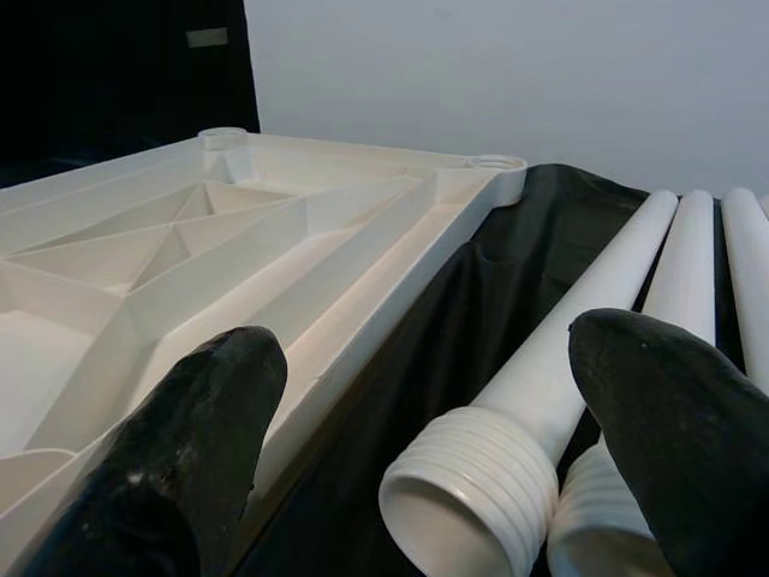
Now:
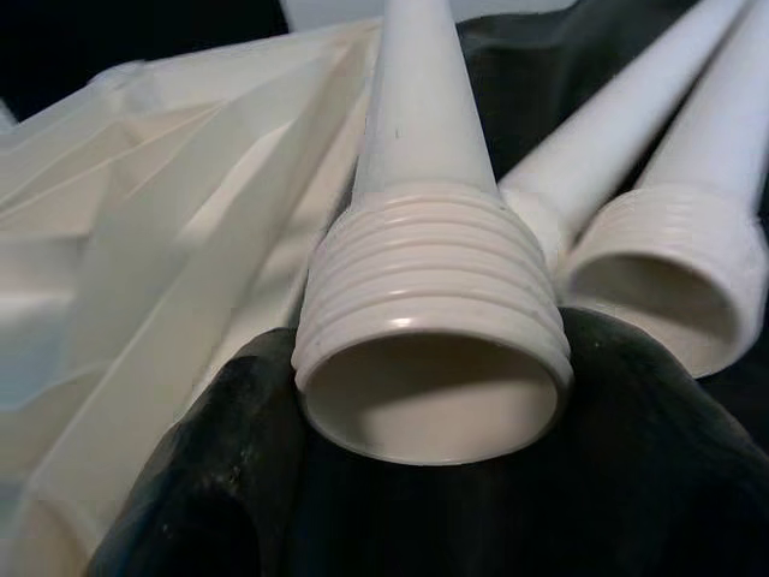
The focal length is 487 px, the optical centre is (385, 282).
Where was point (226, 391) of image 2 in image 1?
on the gripper
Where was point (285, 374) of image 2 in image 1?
on the gripper
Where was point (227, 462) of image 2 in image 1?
on the gripper
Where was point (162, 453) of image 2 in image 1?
on the gripper
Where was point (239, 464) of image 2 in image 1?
on the gripper
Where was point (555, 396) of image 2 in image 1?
out of view
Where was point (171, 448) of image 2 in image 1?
on the gripper
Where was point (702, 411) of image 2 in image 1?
on the gripper
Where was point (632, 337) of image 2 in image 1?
on the gripper
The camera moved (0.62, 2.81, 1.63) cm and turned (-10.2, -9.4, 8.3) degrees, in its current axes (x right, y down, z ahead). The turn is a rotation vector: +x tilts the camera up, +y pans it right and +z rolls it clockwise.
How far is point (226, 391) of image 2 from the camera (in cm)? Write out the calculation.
Same point in image 1: it moves with the camera, so can't triangulate
Depth by eye ≈ 6.8 cm
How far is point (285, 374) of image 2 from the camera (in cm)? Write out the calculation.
Same point in image 1: it moves with the camera, so can't triangulate
Depth by eye ≈ 7.3 cm
